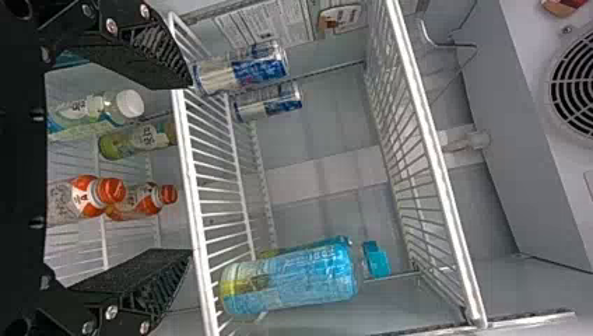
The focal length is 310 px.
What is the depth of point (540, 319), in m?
0.315
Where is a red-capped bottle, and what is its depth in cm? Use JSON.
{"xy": [148, 196], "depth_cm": 56.8}
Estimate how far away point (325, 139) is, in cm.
70.2
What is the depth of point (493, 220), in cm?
61.1
